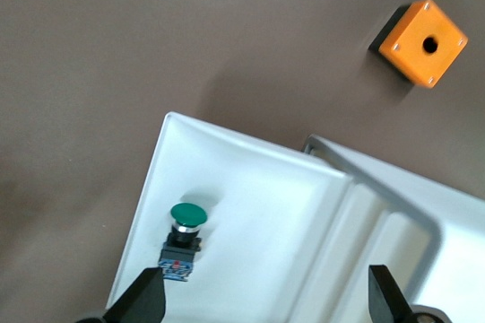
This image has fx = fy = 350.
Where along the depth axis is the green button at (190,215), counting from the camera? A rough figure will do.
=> 14 inches from the camera.
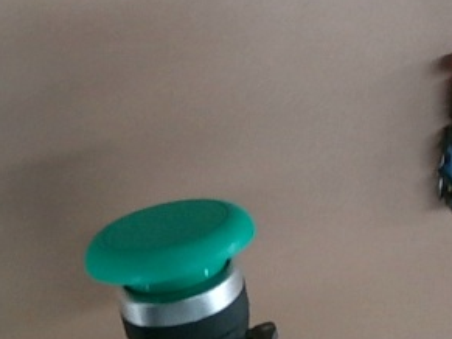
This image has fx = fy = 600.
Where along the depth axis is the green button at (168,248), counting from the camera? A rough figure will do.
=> 5 inches from the camera.
